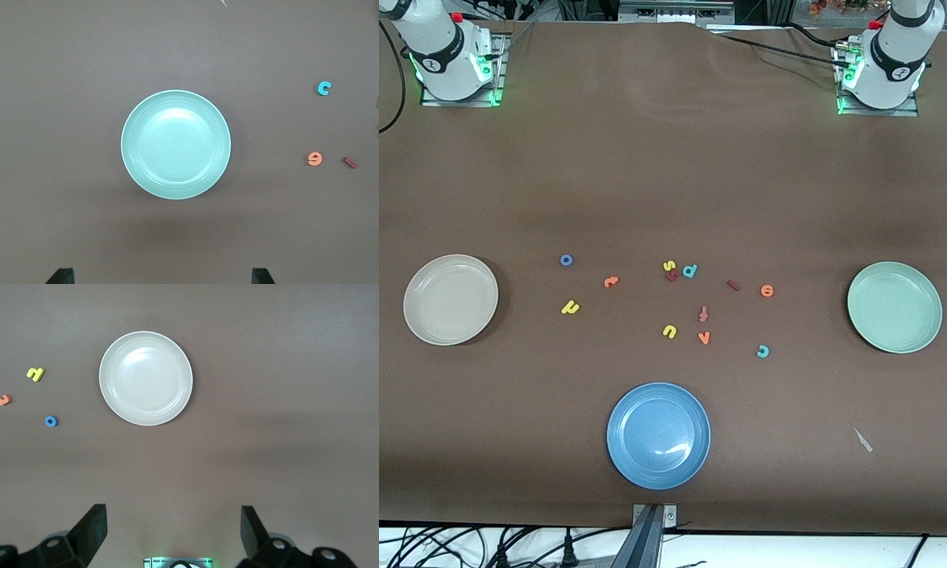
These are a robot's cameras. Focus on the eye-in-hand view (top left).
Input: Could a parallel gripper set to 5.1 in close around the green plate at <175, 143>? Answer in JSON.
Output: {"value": false}
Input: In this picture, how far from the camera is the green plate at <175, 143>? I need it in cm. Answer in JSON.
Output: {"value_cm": 56}
